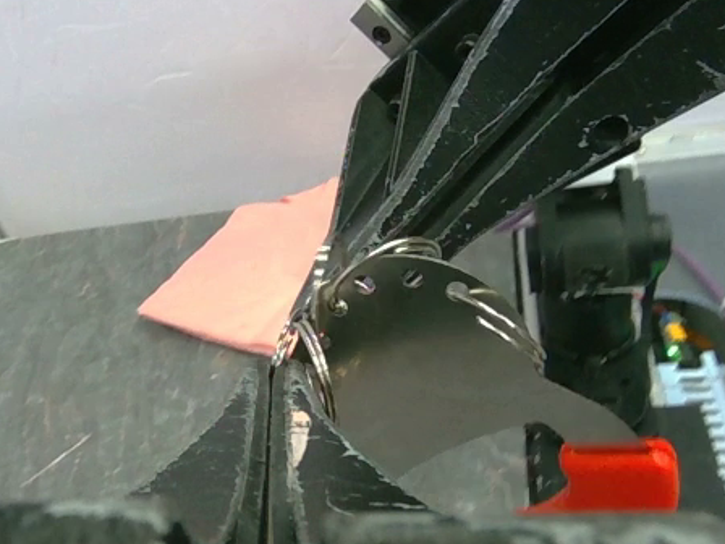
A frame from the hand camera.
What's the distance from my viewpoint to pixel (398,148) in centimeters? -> Approx. 18.0 cm.
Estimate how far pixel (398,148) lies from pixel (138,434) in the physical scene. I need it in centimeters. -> Approx. 48.4 cm.
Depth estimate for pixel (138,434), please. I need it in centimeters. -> Approx. 58.4 cm.
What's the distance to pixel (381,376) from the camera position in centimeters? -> Approx. 15.5 cm.
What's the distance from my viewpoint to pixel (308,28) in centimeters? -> Approx. 74.6 cm.
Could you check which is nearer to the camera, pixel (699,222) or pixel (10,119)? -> Pixel (699,222).
